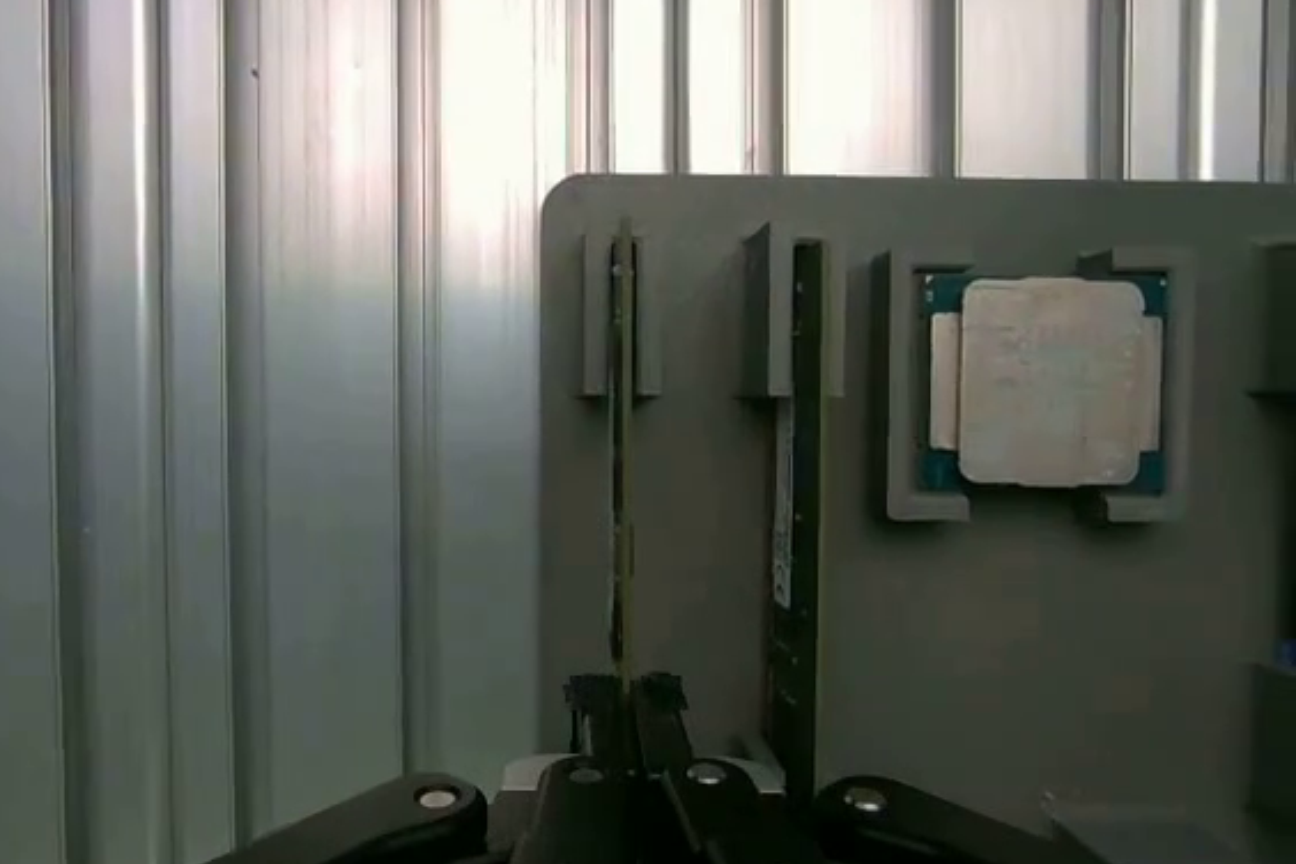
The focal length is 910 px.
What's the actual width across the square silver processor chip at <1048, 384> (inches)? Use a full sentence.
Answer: The true width of the square silver processor chip at <1048, 384> is 1.7 in.
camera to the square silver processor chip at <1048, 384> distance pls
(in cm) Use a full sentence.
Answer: The square silver processor chip at <1048, 384> sits 18.6 cm from the camera.
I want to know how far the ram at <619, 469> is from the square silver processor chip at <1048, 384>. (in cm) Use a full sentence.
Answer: The distance from the ram at <619, 469> to the square silver processor chip at <1048, 384> is 9.1 cm.
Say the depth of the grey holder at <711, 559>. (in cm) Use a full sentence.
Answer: The estimated depth of the grey holder at <711, 559> from the camera is 20.0 cm.
